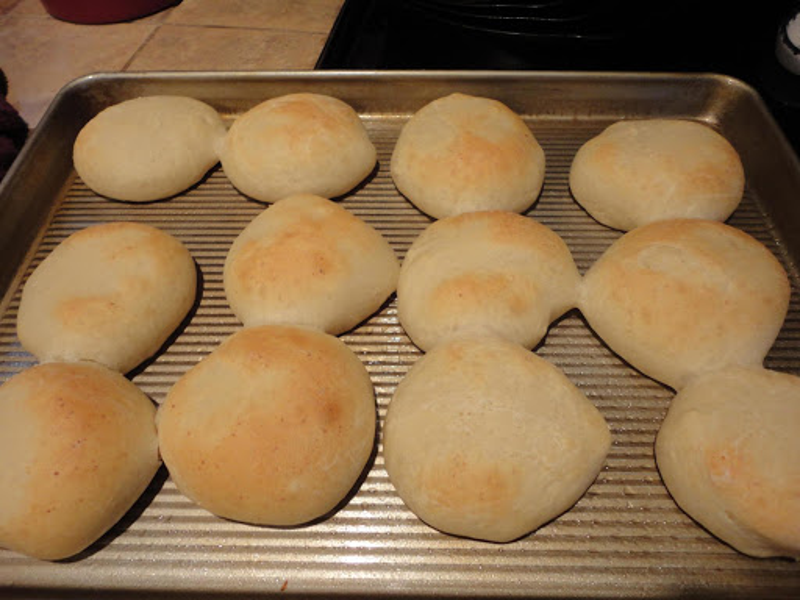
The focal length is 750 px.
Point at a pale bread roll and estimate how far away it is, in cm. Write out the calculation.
Location: (491, 439)
Edge pixels: (386, 422), (603, 458)
Span in the image = √((603 − 386)² + (458 − 422)²) = 220 px
True span ≈ 10.2 cm
Depth = focal length × true span / span in the image = 750 × 10.2 / 220 = 34.8 cm
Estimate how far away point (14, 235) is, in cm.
44.5
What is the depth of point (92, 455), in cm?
34.4
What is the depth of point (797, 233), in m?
0.430
